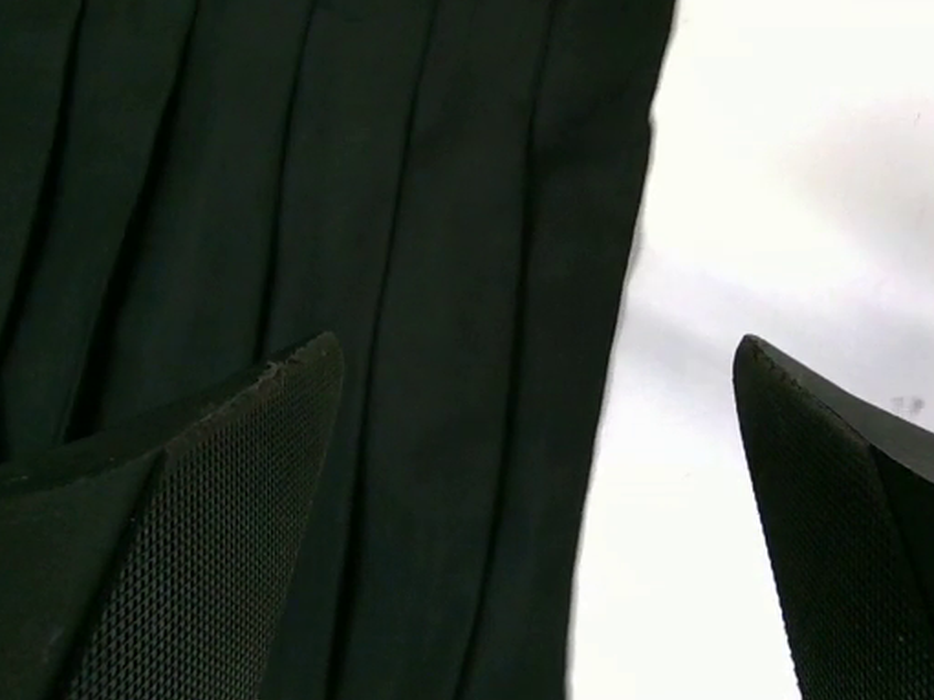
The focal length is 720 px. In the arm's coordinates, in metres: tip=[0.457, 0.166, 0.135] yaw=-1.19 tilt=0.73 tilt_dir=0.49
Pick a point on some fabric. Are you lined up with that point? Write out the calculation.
Fabric: pixel (301, 79)
Spot straight below the gripper: (581, 265)
Offset right in the image: about -0.098 m
Offset up in the image: about 0.066 m
Image right, in the arm's axes = (cos(yaw), sin(yaw)) = (cos(-1.19), sin(-1.19)) = (0.372, -0.928)
Image up, in the arm's axes = (-sin(yaw), cos(yaw)) = (0.928, 0.372)
Move = offset right * image right + offset up * image up = -0.098 * (0.372, -0.928) + 0.066 * (0.928, 0.372) = (0.025, 0.115) m
New position = tip + move = (0.457, 0.166) + (0.025, 0.115) = (0.482, 0.281) m
Distance to move = sqrt(0.025^2 + 0.115^2) = 0.118 m
Lined up (within 0.02 m)? 0.118 >= 0.02, so no
